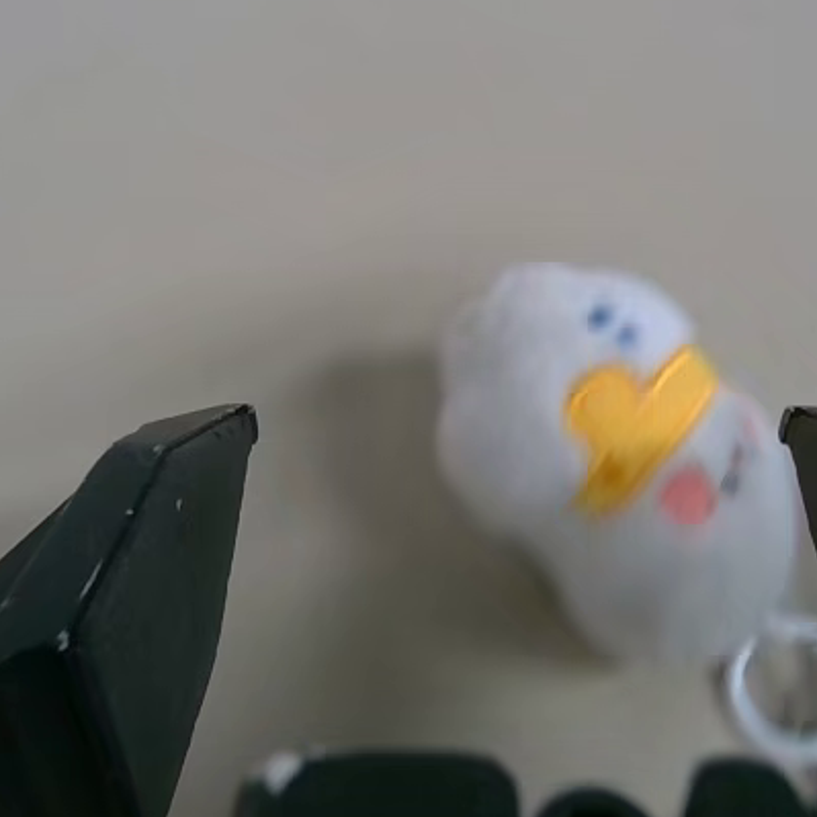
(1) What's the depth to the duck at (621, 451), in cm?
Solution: About 12.3 cm.
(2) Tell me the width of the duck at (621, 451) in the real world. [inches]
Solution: I'd estimate 1.8 in.
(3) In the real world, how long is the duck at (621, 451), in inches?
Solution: Around 2.8 in, longest side.
